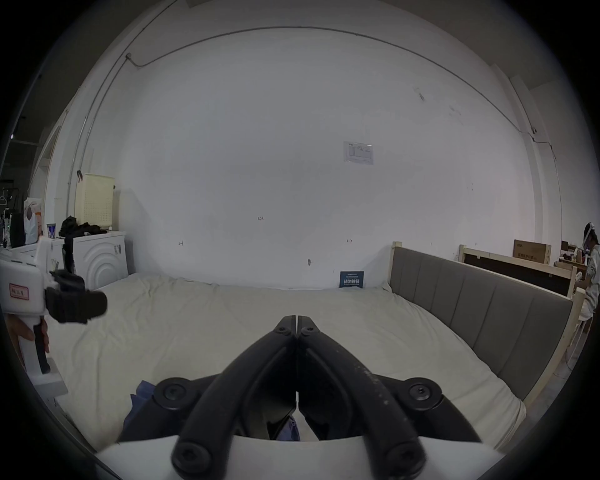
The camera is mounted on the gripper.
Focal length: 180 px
Operator: What's the distance between the surface at [394, 376] and the surface at [351, 330]? Give it in centimeters.
Robot: 28.7 cm.
Operator: Tell me the distance between the surface at [357, 227] and the surface at [382, 139]. Give it in centimeters.
Robot: 73.5 cm.
Operator: Which one is farther, camera-wise: the surface at [351, 330] or the surface at [260, 350]?
Robot: The surface at [351, 330].
Operator: hey which is further back, the surface at [357, 227] or the surface at [394, 376]
Robot: The surface at [357, 227].
